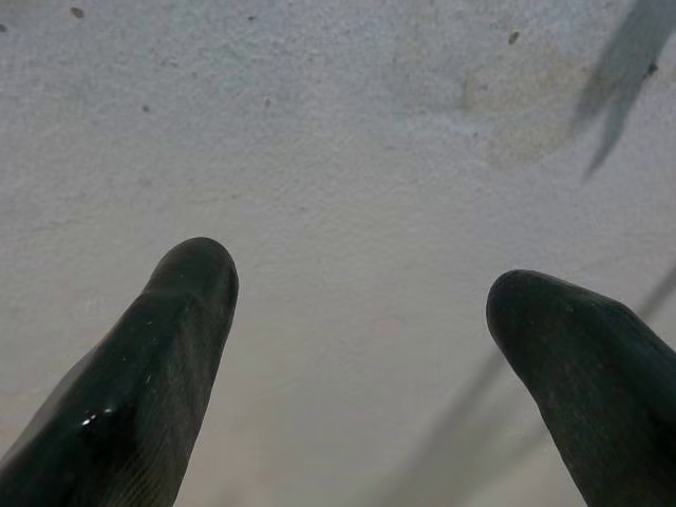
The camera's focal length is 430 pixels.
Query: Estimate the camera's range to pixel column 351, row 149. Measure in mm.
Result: 179 mm
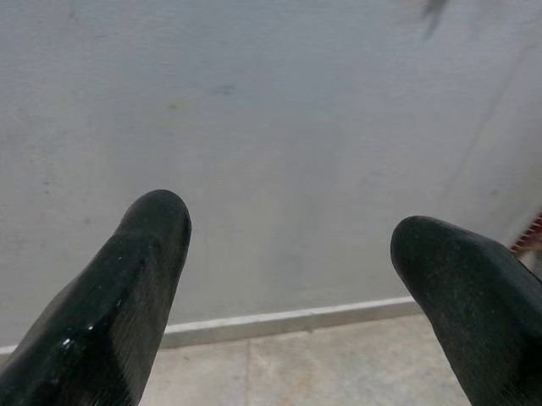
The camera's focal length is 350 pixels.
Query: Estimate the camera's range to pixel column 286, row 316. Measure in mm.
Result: 876 mm
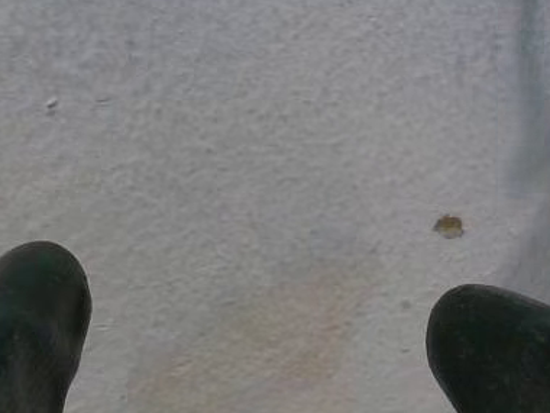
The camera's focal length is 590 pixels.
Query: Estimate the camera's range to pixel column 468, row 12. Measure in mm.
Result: 147 mm
